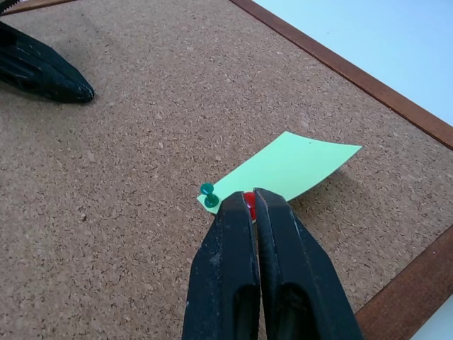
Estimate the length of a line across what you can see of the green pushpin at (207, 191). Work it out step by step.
True size ≈ 1.4 cm
Opposite edges: (205, 182), (213, 207)
Size in pixels = √((213 - 205)² + (207 - 182)²) = 26 px
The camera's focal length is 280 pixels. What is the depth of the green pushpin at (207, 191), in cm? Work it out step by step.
Distance = focal length × true size / size in pixels = 280 × 1.4 / 26 = 15.1 cm
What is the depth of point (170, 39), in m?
0.240
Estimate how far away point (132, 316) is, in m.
0.113
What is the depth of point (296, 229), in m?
0.073
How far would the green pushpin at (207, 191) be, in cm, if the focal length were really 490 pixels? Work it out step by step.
Distance = focal length × true size / size in pixels = 490 × 1.4 / 26 = 26.4 cm
